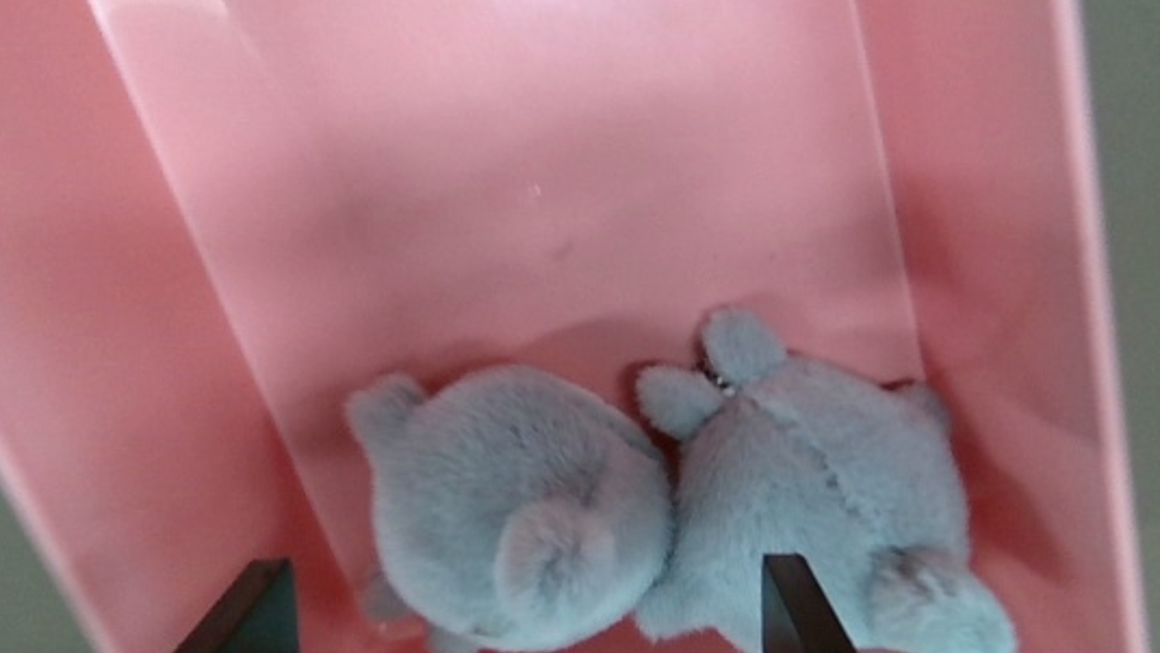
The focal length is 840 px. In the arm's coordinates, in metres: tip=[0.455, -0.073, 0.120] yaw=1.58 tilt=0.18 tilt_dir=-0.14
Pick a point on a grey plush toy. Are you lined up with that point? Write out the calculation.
Grey plush toy: pixel (519, 489)
Going straight down, the gripper lands at: (552, 379)
Gap right in the picture ≈ -0.008 m
Gap up in the picture ≈ -0.019 m
Picture right, in the arm's axes = (cos(yaw), sin(yaw)) = (cos(1.58), sin(1.58)) = (-0.009, 1.000)
Picture up, in the arm's axes = (-sin(yaw), cos(yaw)) = (-1.000, -0.009)
Move = gap right · picture right + gap up · picture up = -0.008 · (-0.009, 1.000) + (-0.019) · (-1.000, -0.009) = (0.019, -0.008) m
Target = tip + move = (0.455, -0.073) + (0.019, -0.008) = (0.474, -0.081) m
Distance to move = √(0.019² + (-0.008)²) = 0.021 m
Lined up (within 0.02 m)? 0.021 ≥ 0.02, so no
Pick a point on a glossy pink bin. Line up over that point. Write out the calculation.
Glossy pink bin: pixel (315, 70)
Going straight down, the gripper lands at: (552, 379)
Gap right in the picture ≈ -0.072 m
Gap up in the picture ≈ 0.091 m
Picture right, in the arm's axes = (cos(yaw), sin(yaw)) = (cos(1.58), sin(1.58)) = (-0.009, 1.000)
Picture up, in the arm's axes = (-sin(yaw), cos(yaw)) = (-1.000, -0.009)
Move = gap right · picture right + gap up · picture up = -0.072 · (-0.009, 1.000) + 0.091 · (-1.000, -0.009) = (-0.090, -0.073) m
Target = tip + move = (0.455, -0.073) + (-0.090, -0.073) = (0.365, -0.146) m
Distance to move = √((-0.090)² + (-0.073)²) = 0.116 m
Already lined up (within 0.02 m)? 0.116 ≥ 0.02, so no
